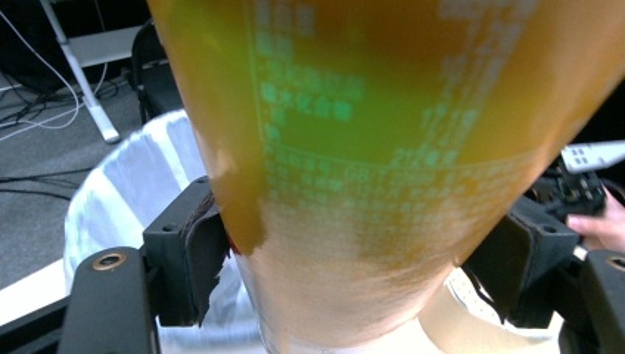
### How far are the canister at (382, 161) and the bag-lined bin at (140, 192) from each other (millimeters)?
294 millimeters

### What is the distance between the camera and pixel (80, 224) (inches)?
8.7 inches

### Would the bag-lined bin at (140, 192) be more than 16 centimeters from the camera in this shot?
yes

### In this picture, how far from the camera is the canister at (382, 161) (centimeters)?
4.2 centimeters

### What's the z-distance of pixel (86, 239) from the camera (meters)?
0.217 meters

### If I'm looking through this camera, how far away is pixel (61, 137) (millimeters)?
1638 millimeters

